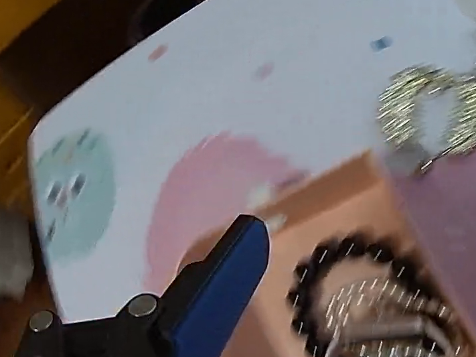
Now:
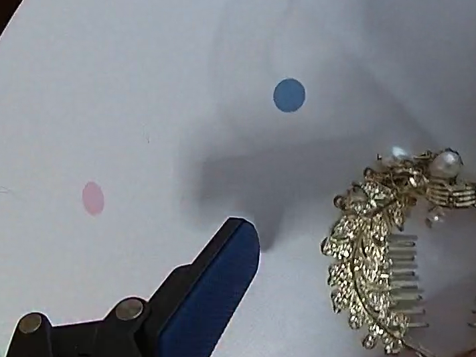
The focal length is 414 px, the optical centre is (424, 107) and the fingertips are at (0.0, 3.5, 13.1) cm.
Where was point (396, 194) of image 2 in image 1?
[417, 80]
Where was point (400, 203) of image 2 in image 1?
[419, 85]
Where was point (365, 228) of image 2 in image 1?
[401, 90]
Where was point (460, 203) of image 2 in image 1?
[445, 88]
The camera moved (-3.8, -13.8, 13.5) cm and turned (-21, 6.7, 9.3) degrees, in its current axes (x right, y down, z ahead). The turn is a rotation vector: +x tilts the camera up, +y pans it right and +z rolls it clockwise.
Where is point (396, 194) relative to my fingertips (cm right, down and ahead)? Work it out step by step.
Same point in image 1: (417, 80)
Lens distortion: small
Corrected for the turn = (417, 80) rotated by (21, -6.7, -9.3) degrees = (347, -78)
Disparity in y = -78 - 194 = -272 px
Pixels from centre = -78 - 107 = -185 px
Depth = (focal length · move down - pixels from centre · move ahead) / disparity = (414 · (-13.8) - (-185) · 13.5) / (-272) = (-5713.2 - (-2497.5)) / (-272) = -3215.7 / (-272) = 11.8 cm
Right of the camera = (x - centre x) · depth / focal length = (396 - 424) · 11.8 / 414 = -0.8 cm
Down from the camera = (y - centre y) · depth / focal length = (194 - 107) · 11.8 / 414 = 2.5 cm
From the fingertips = (right, down, depth) - fingertips = (-0.8, 2.5, 11.8) - (0.0, 3.5, 13.1) = (-0.8, -1.0, -1.3) cm
Between the fingers? maybe
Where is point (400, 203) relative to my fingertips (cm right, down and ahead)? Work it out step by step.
Same point in image 1: (419, 85)
Lens distortion: small
Corrected for the turn = (419, 85) rotated by (21, -6.7, -9.3) degrees = (350, -73)
Disparity in y = -73 - 203 = -276 px
Pixels from centre = -73 - 107 = -180 px
Depth = (focal length · move down - pixels from centre · move ahead) / disparity = (414 · (-13.8) - (-180) · 13.5) / (-276) = (-5713.2 - (-2430)) / (-276) = -3283.2 / (-276) = 11.9 cm
Right of the camera = (x - centre x) · depth / focal length = (400 - 424) · 11.9 / 414 = -0.7 cm
Down from the camera = (y - centre y) · depth / focal length = (203 - 107) · 11.9 / 414 = 2.8 cm
From the fingertips = (right, down, depth) - fingertips = (-0.7, 2.8, 11.9) - (0.0, 3.5, 13.1) = (-0.7, -0.7, -1.2) cm
Between the fingers? yes
